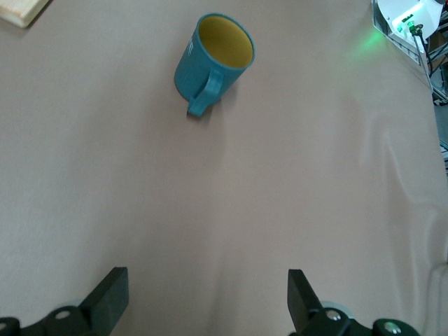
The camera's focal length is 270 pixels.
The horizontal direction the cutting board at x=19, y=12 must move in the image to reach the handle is right.
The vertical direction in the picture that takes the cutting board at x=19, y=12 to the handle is down.
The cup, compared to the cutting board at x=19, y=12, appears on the right side in the image.
